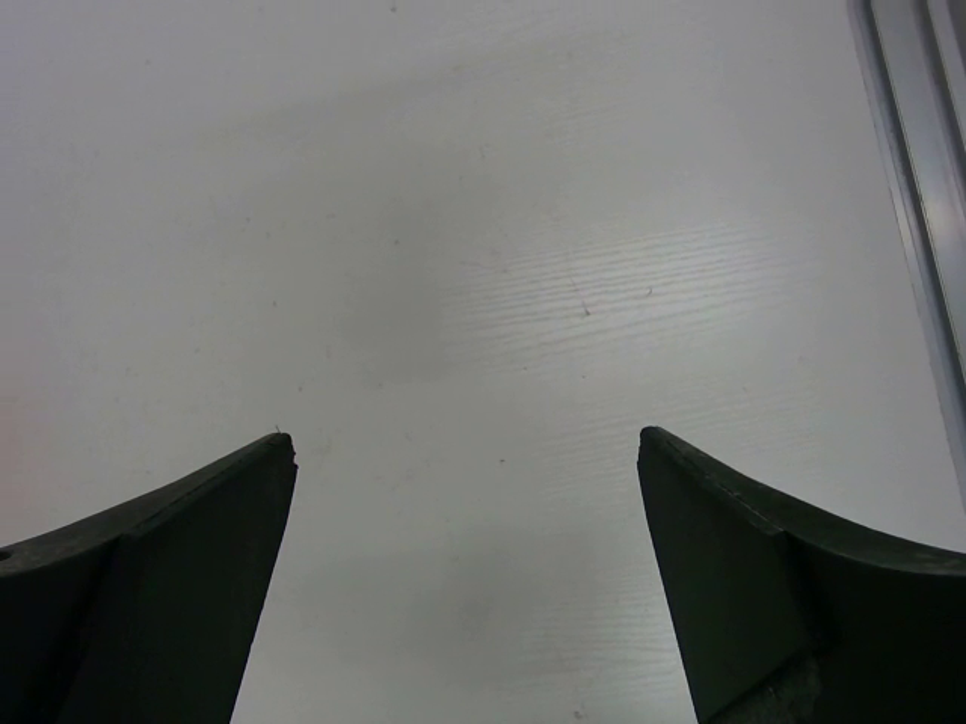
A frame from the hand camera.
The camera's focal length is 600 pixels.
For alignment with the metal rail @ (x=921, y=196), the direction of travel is right.
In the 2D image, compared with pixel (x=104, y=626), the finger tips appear higher.
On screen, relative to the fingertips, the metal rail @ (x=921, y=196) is higher.
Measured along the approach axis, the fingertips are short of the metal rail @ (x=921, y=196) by 20.4 cm.
